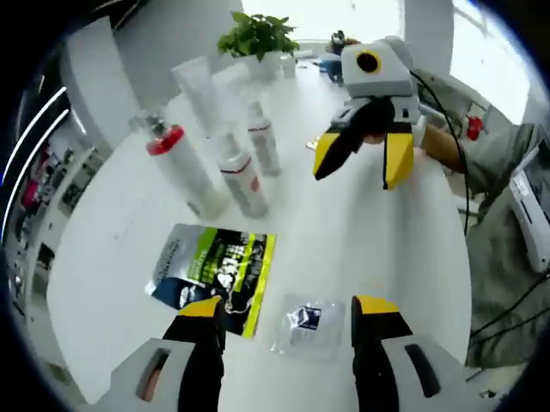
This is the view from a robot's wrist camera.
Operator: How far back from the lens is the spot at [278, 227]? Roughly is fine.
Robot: Roughly 22 cm from the viewpoint.
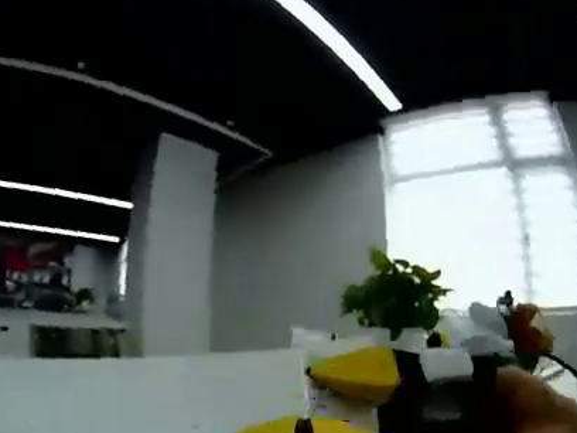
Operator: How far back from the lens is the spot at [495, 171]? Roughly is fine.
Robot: Roughly 200 cm from the viewpoint.
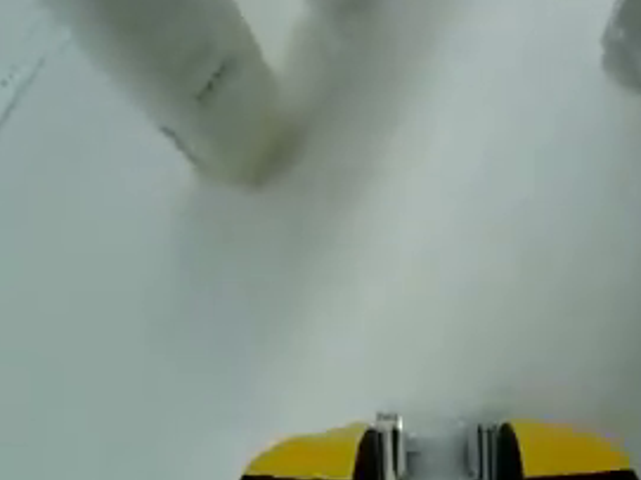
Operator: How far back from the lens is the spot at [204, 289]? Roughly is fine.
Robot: Roughly 18 cm from the viewpoint.
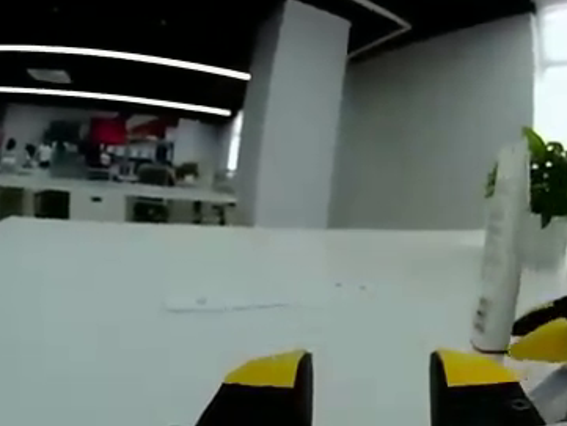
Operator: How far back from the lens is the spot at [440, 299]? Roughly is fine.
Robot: Roughly 42 cm from the viewpoint.
